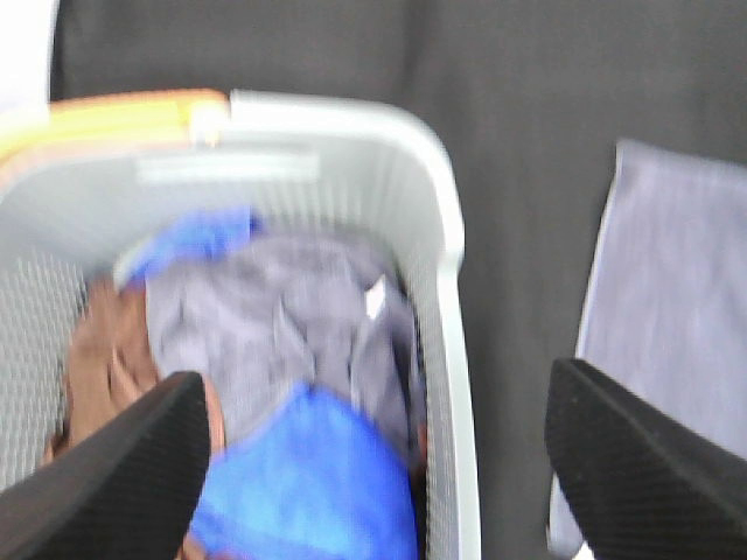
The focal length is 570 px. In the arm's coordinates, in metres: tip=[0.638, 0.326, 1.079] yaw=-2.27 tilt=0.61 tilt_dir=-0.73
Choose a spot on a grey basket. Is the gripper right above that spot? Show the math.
Grey basket: at (451, 350)
Going straight down, the gripper lands at: (353, 399)
Offset right in the image ≈ 0.052 m
Offset up in the image ≈ 0.027 m
Image right, in the arm's axes = (cos(yaw), sin(yaw)) = (cos(-2.27), sin(-2.27)) = (-0.644, -0.765)
Image up, in the arm's axes = (-sin(yaw), cos(yaw)) = (0.765, -0.644)
Move = offset right · image right + offset up · image up = 0.052 · (-0.644, -0.765) + 0.027 · (0.765, -0.644) = (-0.013, -0.057) m
New position = tip + move = (0.638, 0.326) + (-0.013, -0.057) = (0.625, 0.269) m
Distance to move = √((-0.013)² + (-0.057)²) = 0.058 m
Lined up (within 0.02 m)? 0.058 ≥ 0.02, so no
